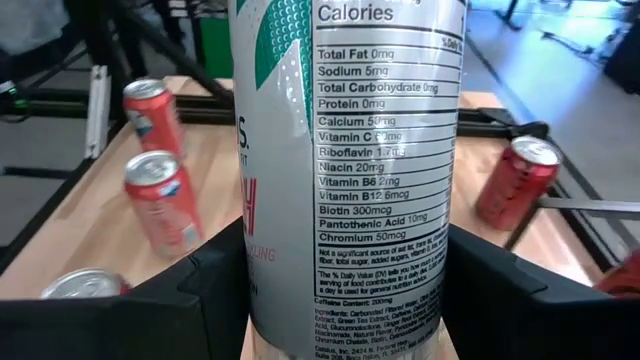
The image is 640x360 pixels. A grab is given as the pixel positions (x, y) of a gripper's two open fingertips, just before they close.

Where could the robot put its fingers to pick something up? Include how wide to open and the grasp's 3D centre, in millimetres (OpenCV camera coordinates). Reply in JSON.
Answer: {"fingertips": [[118, 203], [198, 177]], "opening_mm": 85, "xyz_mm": [-175, 12, 357]}

